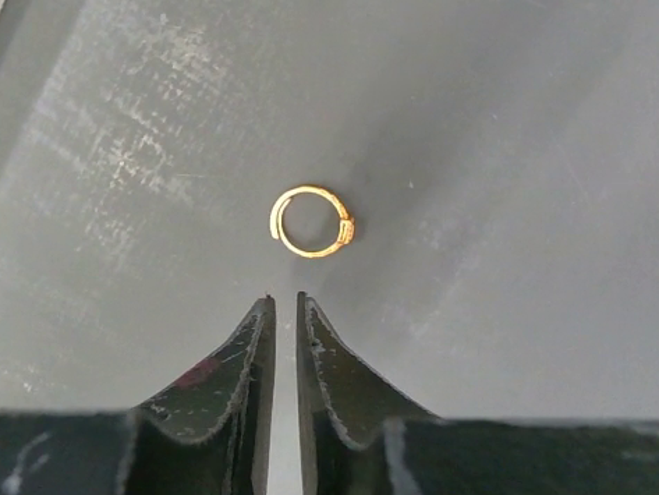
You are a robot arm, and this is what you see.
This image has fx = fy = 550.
Operator: How much is the distance from the point at (x=399, y=221) to the point at (x=113, y=102)? (in mm) Roughly is fine. Answer in JSON.
Robot: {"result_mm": 91}
Operator: In three-dimensional space, how far apart are the point at (x=573, y=234) and the point at (x=447, y=168)? (in mm) Roughly is fine. Answer in JSON.
Robot: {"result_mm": 44}
Operator: Distance, the point at (x=601, y=23) to the point at (x=319, y=142)? (in mm) Roughly is fine. Answer in JSON.
Robot: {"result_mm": 83}
Operator: Tell me the distance from the camera to the point at (x=24, y=127). (in mm) Roughly is fine. Answer in JSON.
Robot: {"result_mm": 155}
Operator: Guess how far the point at (x=113, y=102) is from the lens. (in mm) Roughly is fine. Answer in JSON.
Robot: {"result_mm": 153}
